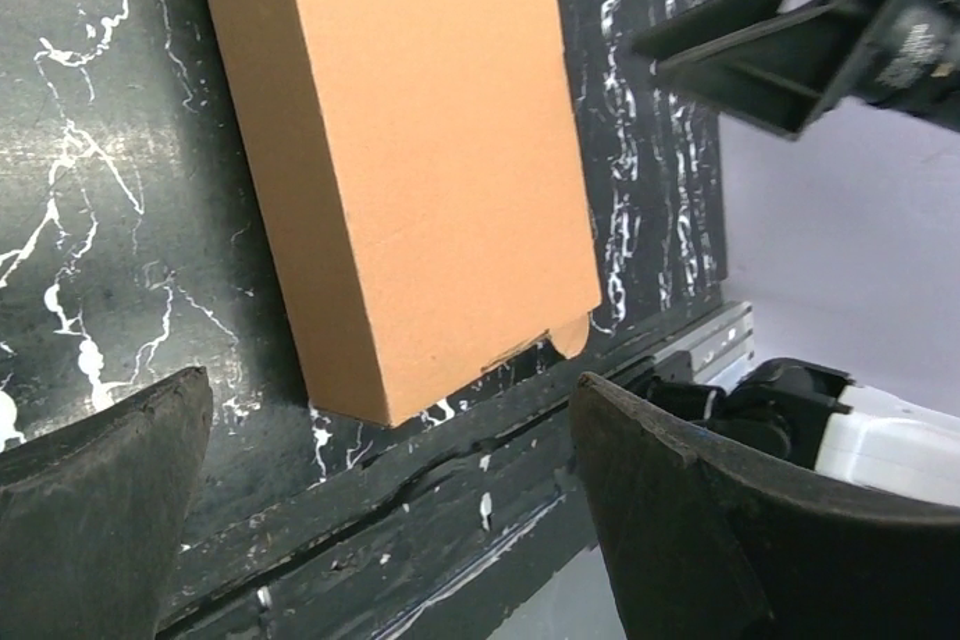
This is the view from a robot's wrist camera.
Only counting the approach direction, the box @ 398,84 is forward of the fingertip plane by 0.153m.
